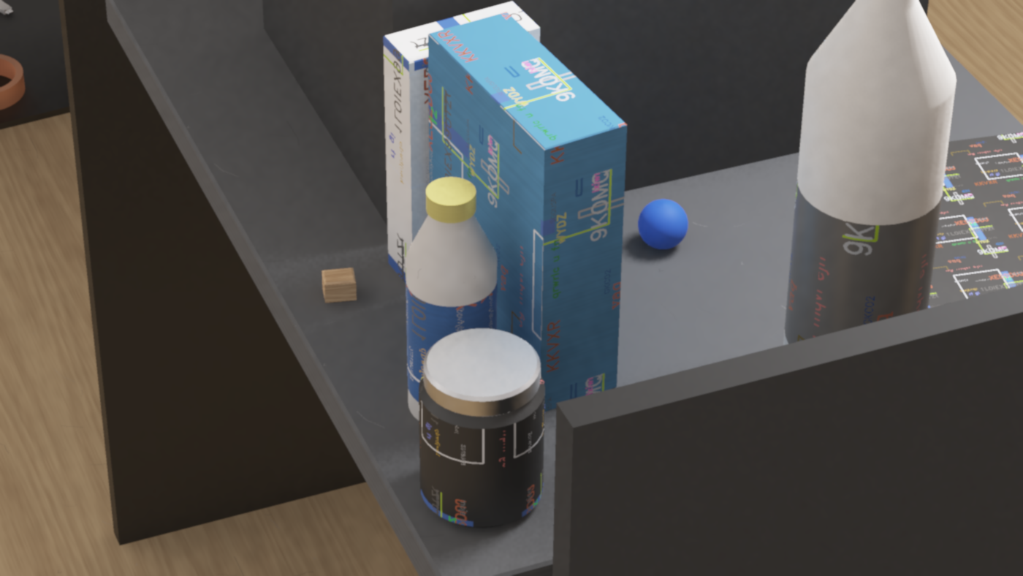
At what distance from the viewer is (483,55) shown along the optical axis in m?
1.705

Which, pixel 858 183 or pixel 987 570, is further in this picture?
pixel 858 183

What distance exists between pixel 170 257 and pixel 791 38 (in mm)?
754

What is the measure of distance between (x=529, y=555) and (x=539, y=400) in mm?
94

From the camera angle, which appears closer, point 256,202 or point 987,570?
point 987,570

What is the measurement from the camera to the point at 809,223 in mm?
1668

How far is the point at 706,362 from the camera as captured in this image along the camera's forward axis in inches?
70.31

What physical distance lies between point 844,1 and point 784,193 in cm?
14.0

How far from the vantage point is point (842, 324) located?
169.0 cm

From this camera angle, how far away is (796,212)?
168.6cm

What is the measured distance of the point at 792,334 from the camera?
172.8 cm

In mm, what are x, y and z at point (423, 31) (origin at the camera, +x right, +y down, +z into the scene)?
(-56, -164, 1766)

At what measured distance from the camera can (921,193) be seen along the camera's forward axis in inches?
64.52

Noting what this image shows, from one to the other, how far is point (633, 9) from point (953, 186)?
0.265 metres

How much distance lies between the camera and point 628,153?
1.922 m

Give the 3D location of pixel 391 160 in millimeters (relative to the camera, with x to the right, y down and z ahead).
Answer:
(-79, -84, 1811)

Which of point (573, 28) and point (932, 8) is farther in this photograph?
point (932, 8)
